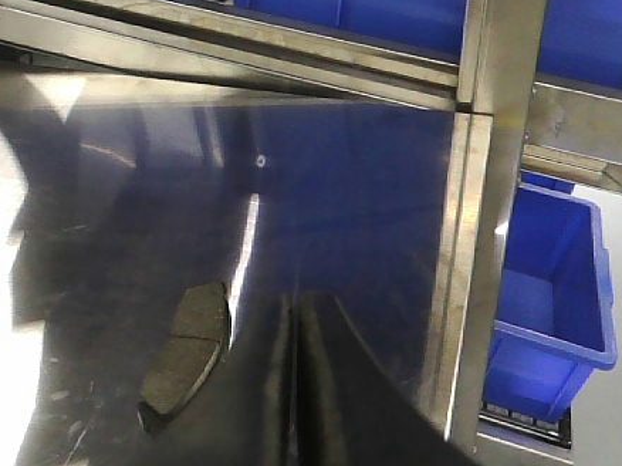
does point [398, 345] exceed 90 cm in distance from the camera
Answer yes or no.
=> No.
What's the range from the camera to point [314, 286], in centimeters?
=> 47.5
How far does the camera sit from point [598, 4], in centimeters?
=> 64.8
What depth would a depth sensor at the camera report for point [165, 93], in centimeters?
=> 69.1
please estimate depth for point [181, 191]
I need it in centimeters.
=> 56.0
Does the gap between the lens and point [335, 395] exceed 10 cm? Answer yes or no.
=> No.
Tell me the distance between the camera and point [418, 121]. I need it in centimeters.
=> 64.0
